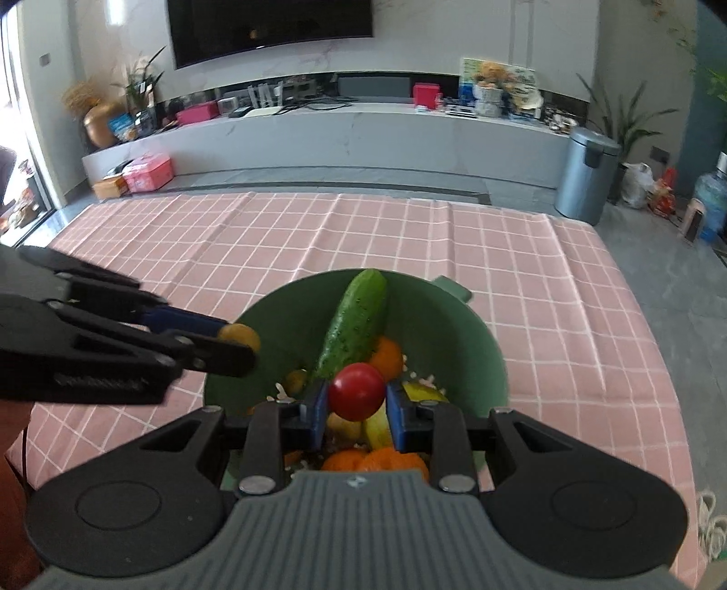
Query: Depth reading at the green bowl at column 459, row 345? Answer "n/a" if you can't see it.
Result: 25.1 centimetres.
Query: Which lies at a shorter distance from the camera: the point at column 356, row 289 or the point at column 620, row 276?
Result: The point at column 356, row 289.
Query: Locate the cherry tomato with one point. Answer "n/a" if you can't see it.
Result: column 357, row 393
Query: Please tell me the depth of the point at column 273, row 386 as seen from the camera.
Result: 27.4 centimetres.
